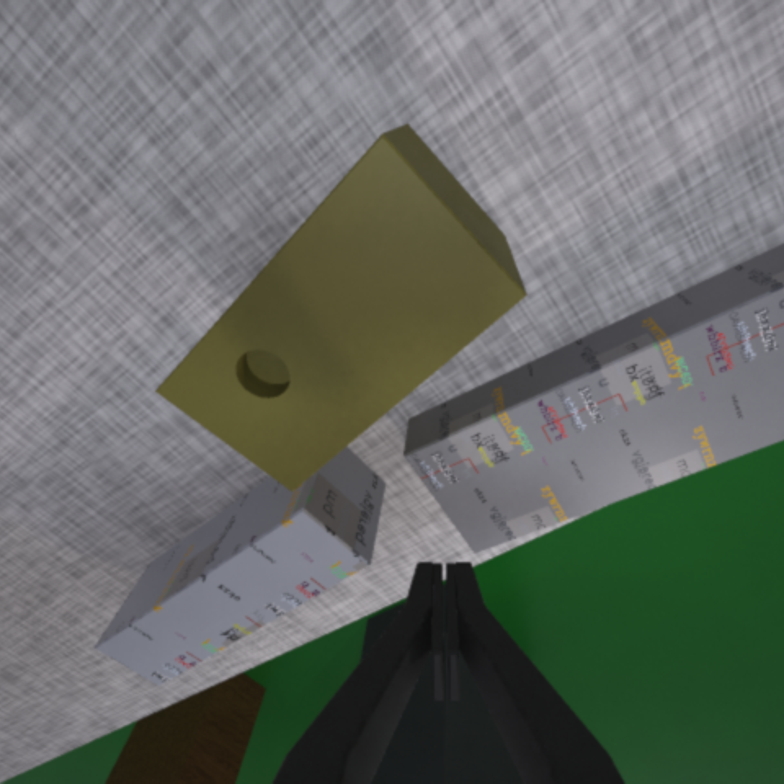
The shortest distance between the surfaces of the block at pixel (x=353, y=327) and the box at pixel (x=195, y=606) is 2.2 centimetres.
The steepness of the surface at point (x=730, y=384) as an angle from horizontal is 0 degrees.
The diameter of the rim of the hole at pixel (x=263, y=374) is 1.5 centimetres.
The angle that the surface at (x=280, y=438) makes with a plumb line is 90 degrees.
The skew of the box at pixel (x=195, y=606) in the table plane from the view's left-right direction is 41 degrees.
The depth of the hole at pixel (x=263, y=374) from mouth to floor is 0.8 centimetres.
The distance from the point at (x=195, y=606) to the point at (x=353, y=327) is 15.7 centimetres.
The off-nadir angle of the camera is 30 degrees.
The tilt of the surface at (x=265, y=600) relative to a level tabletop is 0 degrees.
